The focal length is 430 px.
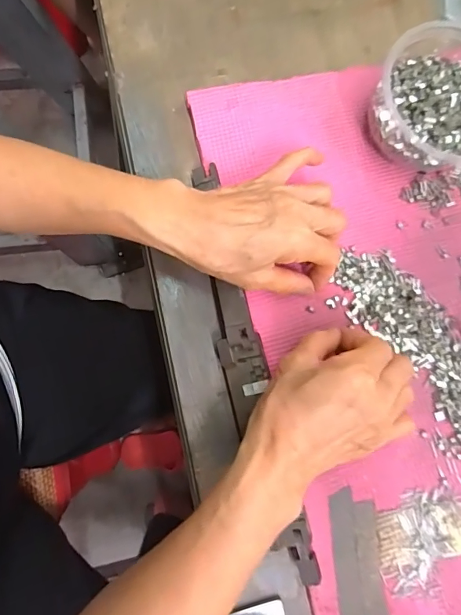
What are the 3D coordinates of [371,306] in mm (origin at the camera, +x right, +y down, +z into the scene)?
(109, -5, 365)

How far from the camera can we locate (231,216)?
11.14 inches

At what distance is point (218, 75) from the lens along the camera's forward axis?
37.0 cm

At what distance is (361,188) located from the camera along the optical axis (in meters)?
0.379

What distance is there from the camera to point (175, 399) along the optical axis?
350mm

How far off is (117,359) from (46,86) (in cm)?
69.9

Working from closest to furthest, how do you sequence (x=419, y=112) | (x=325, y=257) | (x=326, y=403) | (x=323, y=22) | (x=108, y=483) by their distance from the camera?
(x=326, y=403), (x=325, y=257), (x=419, y=112), (x=323, y=22), (x=108, y=483)

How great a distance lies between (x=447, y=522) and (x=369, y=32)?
0.424 meters

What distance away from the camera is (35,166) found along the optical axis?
280mm

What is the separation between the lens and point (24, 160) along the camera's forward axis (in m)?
0.281

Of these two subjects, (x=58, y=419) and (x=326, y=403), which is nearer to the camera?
(x=326, y=403)

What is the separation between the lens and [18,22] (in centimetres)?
64.8

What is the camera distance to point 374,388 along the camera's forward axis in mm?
284

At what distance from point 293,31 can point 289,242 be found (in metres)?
0.244

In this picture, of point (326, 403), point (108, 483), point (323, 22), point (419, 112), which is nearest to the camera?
point (326, 403)

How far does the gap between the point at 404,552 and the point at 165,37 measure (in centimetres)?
45.6

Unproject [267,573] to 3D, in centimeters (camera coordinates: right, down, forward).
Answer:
(2.3, 19.1, 34.6)

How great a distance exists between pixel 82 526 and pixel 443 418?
84.2 centimetres

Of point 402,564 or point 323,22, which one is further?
point 323,22

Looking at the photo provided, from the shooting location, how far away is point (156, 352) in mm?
580

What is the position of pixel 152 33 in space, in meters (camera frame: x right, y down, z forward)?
(-0.071, -0.248, 0.353)

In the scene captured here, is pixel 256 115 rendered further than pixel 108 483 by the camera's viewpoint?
No

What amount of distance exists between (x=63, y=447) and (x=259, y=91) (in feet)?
1.539
